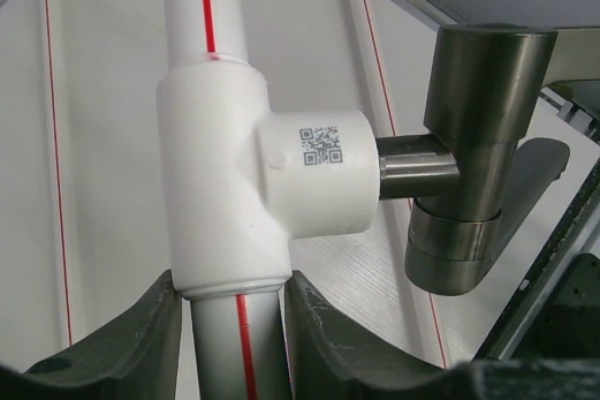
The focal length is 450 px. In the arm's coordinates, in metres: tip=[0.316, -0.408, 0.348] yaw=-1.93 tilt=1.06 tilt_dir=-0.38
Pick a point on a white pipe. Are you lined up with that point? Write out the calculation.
White pipe: at (240, 337)
Where the gripper would land if lowered straight down: (237, 278)
Gap right in the picture ≈ 0.000 m
Gap up in the picture ≈ -0.017 m
Picture right, in the arm's axes = (cos(yaw), sin(yaw)) = (cos(-1.93), sin(-1.93)) = (-0.352, -0.936)
Picture up, in the arm's axes = (-sin(yaw), cos(yaw)) = (0.936, -0.352)
Move = gap right · picture right + gap up · picture up = 0.000 · (-0.352, -0.936) + (-0.017) · (0.936, -0.352) = (-0.016, 0.006) m
Goal = tip + move = (0.316, -0.408) + (-0.016, 0.006) = (0.300, -0.402) m
Length of the move = √((-0.016)² + 0.006²) = 0.017 m
Lined up (within 0.02 m)? 0.017 < 0.02, so yes
